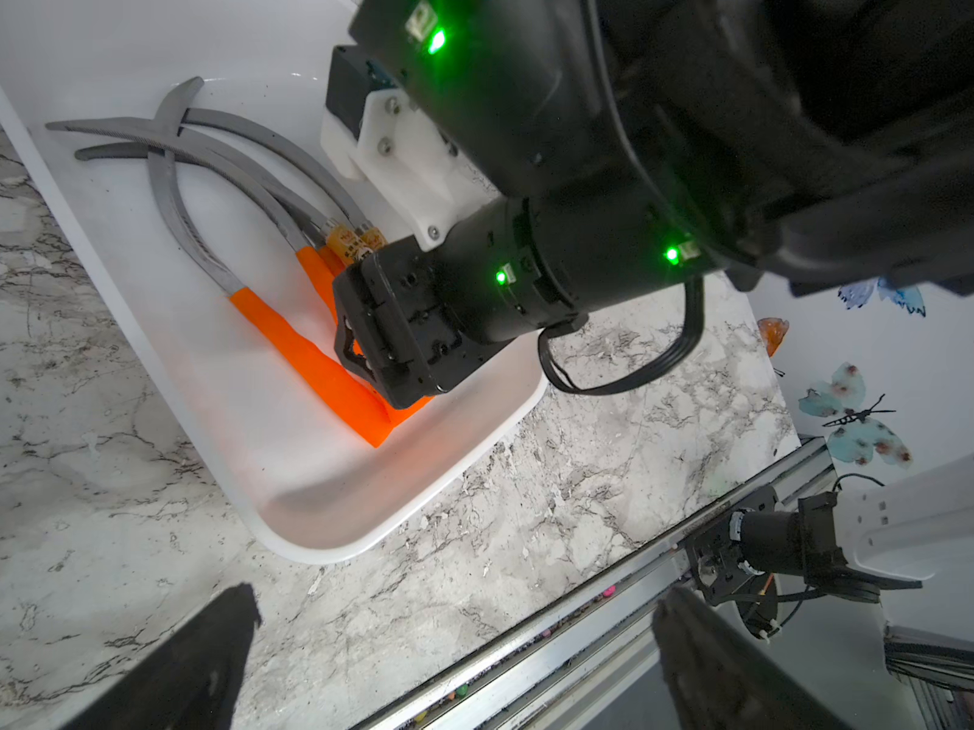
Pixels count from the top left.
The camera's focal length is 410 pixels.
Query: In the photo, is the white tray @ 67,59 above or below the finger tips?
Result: above
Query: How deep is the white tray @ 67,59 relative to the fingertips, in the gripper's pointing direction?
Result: 25.9 centimeters
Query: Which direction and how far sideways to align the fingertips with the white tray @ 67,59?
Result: 24.5 centimeters to the left
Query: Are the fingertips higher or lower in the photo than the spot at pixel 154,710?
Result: higher
